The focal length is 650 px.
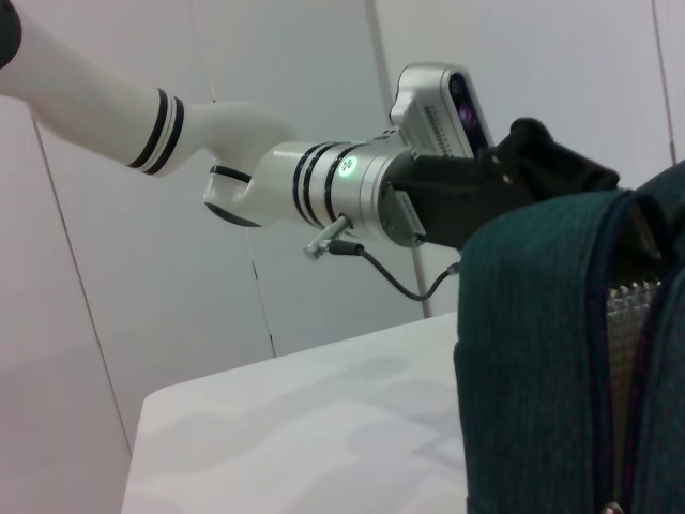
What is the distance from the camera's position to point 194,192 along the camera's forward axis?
137.9cm

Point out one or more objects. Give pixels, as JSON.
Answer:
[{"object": "bag", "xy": [535, 353]}]

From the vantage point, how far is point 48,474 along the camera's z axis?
4.718ft

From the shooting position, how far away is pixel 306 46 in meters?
1.324

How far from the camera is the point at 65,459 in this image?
1439 millimetres

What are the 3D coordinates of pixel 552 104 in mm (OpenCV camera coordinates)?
(259, -198, 833)

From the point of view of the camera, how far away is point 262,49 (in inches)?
51.76

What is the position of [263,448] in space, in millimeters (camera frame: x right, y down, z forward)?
(-65, 144, 495)

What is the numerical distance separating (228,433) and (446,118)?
312 mm

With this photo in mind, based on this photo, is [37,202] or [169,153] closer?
[169,153]

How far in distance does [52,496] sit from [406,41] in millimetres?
1223

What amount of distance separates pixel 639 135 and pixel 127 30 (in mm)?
986

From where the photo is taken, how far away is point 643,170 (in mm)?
719

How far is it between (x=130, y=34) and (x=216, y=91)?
192 millimetres

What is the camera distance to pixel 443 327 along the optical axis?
2.376ft

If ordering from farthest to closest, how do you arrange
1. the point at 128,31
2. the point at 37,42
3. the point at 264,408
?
the point at 128,31
the point at 264,408
the point at 37,42

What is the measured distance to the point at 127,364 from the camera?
4.698 feet

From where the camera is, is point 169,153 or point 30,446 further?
point 30,446
